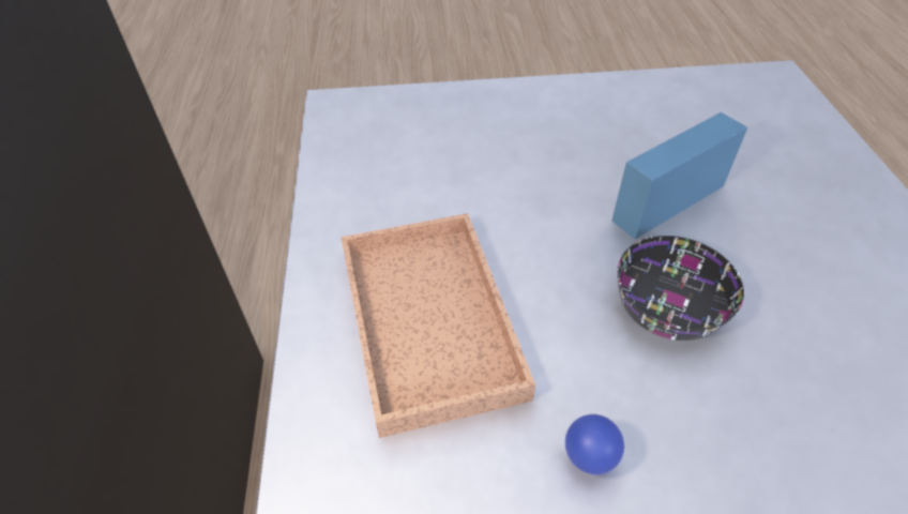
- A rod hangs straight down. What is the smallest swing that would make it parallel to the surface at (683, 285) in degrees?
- About 90°.
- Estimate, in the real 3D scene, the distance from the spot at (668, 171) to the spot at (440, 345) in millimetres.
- About 297 mm.
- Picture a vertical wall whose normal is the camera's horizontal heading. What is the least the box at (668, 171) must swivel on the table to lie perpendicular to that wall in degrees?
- About 55°.
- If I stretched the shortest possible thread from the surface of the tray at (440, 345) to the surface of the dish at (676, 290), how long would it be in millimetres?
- About 117 mm.
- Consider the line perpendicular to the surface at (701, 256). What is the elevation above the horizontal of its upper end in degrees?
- About 16°.
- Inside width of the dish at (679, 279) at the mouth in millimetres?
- About 120 mm.
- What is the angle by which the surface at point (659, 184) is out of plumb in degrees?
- About 0°.
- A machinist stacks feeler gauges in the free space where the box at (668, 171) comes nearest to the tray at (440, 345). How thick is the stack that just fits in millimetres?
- About 166 mm.
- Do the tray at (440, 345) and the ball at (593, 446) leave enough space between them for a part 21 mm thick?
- Yes.
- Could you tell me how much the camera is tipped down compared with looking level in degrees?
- About 48°.
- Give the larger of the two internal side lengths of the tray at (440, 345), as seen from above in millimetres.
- About 214 mm.
